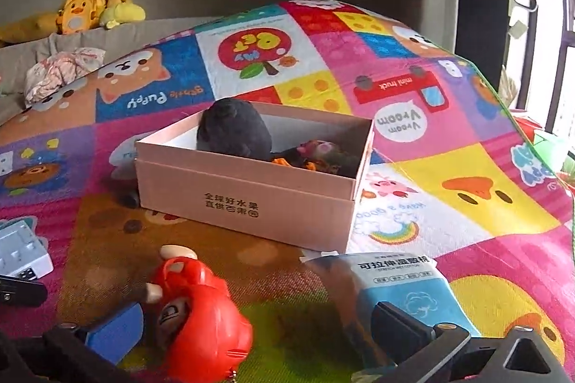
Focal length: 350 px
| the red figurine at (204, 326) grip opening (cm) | 4.3 |
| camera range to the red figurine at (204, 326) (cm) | 15.7 |
